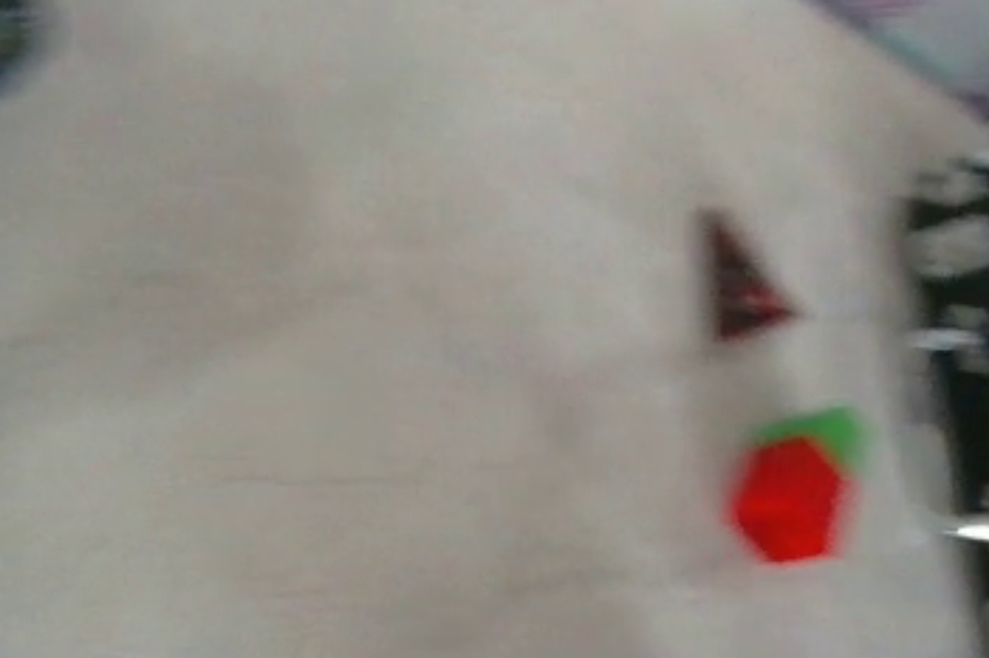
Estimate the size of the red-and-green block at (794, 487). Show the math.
Real size ~ 6.0 cm
Edges: (777, 560), (813, 414)
Size in pixels = sqrt((813 - 777)**2 + (560 - 414)**2) = 150 px
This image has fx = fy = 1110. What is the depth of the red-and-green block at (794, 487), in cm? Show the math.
Depth = focal length * real size / size in pixels = 1110 * 6.0 / 150 = 44.4 cm
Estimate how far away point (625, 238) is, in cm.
45.2
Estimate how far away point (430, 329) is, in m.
0.368
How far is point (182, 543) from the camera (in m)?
0.289
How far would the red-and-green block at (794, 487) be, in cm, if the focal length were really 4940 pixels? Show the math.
Depth = focal length * real size / size in pixels = 4940 * 6.0 / 150 = 197.6 cm
